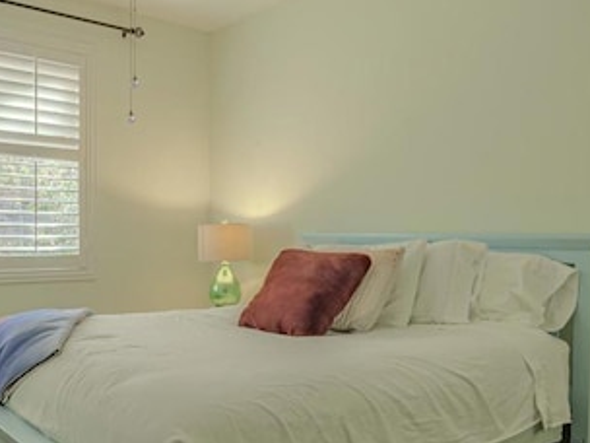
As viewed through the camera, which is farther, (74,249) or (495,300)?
(74,249)

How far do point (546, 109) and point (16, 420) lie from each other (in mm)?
2562

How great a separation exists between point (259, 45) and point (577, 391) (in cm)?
295

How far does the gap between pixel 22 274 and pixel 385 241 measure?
2.24 m

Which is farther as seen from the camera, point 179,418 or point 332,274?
point 332,274

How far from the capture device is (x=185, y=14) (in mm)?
4353

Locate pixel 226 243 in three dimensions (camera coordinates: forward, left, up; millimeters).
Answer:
(4072, 482, -153)

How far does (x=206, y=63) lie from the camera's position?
4.74 m

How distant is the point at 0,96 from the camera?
356cm

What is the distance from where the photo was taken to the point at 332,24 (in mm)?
3880

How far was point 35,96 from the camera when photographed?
3721 millimetres

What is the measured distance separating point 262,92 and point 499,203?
75.7 inches

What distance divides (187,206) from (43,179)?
3.83ft

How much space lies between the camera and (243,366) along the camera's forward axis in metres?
1.72

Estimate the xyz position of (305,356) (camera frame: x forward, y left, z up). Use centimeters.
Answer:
(192, -3, -43)

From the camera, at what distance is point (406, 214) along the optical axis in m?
3.45

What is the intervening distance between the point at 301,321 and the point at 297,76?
7.07 ft

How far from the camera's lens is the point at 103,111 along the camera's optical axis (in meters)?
4.08

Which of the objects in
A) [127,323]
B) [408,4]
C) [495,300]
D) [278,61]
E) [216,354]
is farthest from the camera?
[278,61]

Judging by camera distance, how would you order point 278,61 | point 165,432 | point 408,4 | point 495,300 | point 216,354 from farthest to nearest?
point 278,61
point 408,4
point 495,300
point 216,354
point 165,432

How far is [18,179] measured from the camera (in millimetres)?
3648

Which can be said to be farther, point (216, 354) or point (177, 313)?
point (177, 313)

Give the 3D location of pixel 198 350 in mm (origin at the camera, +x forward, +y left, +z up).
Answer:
(1946, 320, -424)
